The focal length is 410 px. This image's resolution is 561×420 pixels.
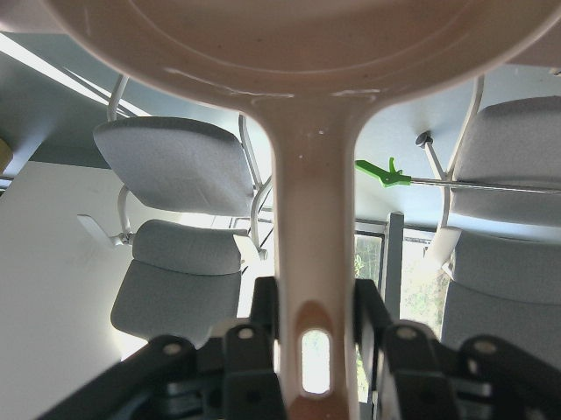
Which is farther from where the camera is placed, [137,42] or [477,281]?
[477,281]

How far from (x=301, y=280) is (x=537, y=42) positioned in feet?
1.31

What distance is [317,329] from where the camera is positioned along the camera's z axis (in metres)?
0.14

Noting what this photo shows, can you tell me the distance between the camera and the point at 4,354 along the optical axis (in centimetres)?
147.6

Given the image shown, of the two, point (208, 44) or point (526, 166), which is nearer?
point (208, 44)

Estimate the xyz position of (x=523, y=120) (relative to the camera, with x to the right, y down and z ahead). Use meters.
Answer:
(0.544, -0.202, 0.920)

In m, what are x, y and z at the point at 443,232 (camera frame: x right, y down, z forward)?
(0.408, 0.060, 1.037)

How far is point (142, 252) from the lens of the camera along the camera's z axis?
1432 mm

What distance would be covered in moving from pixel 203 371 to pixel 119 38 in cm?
12.0

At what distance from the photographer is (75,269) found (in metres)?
1.63

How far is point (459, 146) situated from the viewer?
106.0 cm

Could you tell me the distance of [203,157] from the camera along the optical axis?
121.2 centimetres

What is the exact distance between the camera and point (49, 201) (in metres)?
1.79

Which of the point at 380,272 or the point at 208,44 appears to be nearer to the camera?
the point at 208,44

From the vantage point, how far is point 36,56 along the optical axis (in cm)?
146.8

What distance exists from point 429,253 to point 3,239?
168.8cm

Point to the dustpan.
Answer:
[316, 220]

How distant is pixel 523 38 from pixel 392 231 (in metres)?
1.80
